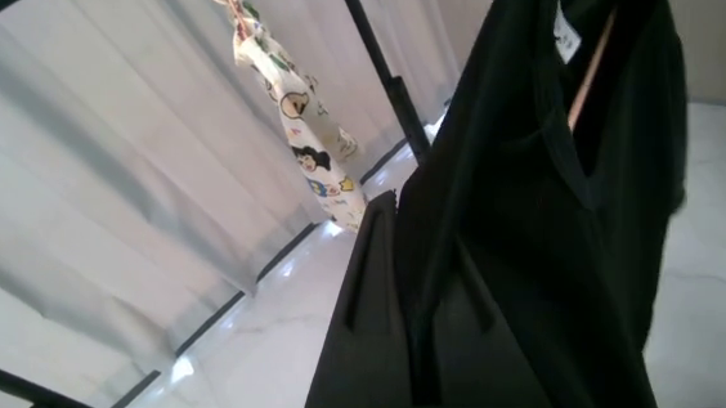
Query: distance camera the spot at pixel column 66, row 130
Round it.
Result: About 1.1 m
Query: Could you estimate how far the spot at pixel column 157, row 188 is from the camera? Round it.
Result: About 1.3 m
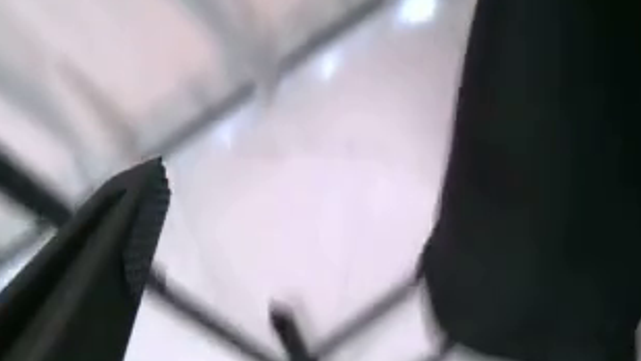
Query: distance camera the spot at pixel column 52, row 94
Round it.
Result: About 1.5 m
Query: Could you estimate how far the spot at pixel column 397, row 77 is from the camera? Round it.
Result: About 1.5 m
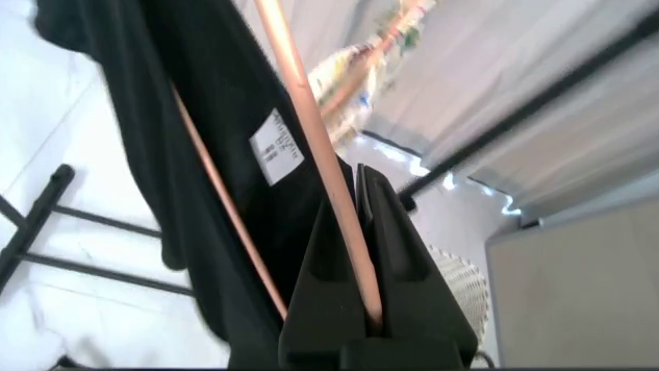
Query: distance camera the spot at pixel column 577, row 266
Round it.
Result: About 1.2 m
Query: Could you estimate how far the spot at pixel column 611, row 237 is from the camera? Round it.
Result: About 1.1 m
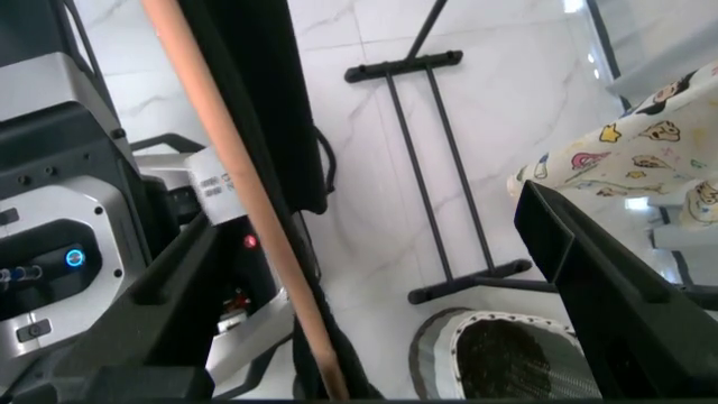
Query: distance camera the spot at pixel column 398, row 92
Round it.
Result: About 1.2 m
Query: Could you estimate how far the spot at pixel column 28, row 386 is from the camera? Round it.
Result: About 0.3 m
